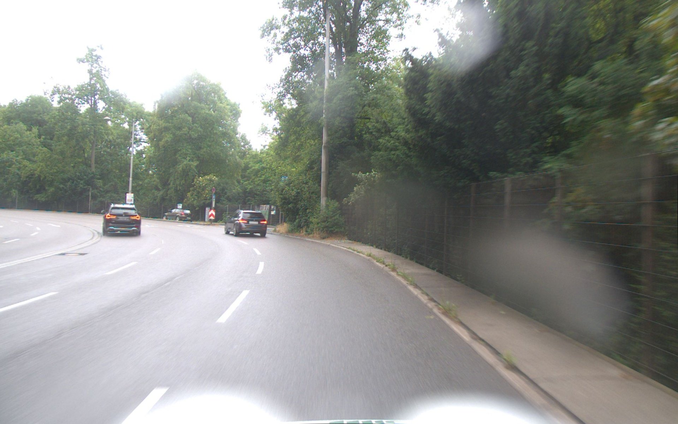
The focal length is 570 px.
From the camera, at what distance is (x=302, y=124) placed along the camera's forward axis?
127 ft

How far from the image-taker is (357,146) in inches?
1313

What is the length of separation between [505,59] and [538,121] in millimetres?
1714

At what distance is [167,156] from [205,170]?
802 cm

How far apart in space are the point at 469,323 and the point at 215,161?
66497 millimetres

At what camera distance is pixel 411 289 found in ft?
37.0

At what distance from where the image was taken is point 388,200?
20.7 m

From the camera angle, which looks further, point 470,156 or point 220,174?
point 220,174

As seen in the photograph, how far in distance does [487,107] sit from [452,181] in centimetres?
216

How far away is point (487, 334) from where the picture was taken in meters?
6.78

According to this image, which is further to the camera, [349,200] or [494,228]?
[349,200]

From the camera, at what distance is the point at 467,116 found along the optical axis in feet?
31.8

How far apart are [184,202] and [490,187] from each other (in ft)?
204

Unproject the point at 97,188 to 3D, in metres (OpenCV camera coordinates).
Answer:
(-34.52, -2.61, 79.86)

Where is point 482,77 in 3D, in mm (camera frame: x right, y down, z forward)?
(2207, -1987, 9095)

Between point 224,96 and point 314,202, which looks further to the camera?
point 224,96

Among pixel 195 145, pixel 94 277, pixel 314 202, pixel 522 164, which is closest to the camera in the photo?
pixel 522 164

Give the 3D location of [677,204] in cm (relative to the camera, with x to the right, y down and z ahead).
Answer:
(345, -4, 590)

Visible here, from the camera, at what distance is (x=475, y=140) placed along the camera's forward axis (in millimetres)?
10141

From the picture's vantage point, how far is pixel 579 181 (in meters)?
7.03

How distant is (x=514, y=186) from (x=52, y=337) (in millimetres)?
6984

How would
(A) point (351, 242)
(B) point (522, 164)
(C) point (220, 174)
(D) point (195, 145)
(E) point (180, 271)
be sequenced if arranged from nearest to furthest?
(B) point (522, 164) < (E) point (180, 271) < (A) point (351, 242) < (D) point (195, 145) < (C) point (220, 174)

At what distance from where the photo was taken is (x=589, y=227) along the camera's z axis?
21.1ft
